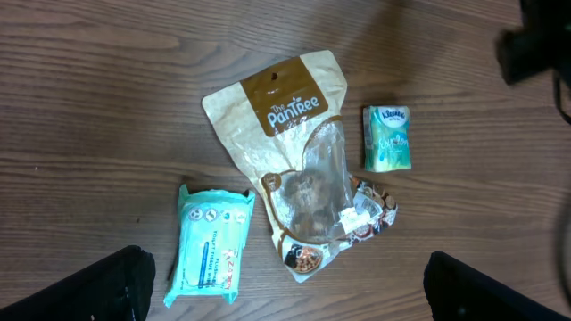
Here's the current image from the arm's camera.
The packet at 385,119 sits 266 millimeters from the gripper's fingertips.
Seen from the camera, the tan PanTree snack bag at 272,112 lies at a depth of 285 millimeters.
In the gripper's forward direction, the gap from the tips to the teal wipes pack at 215,210 measures 170 millimeters.
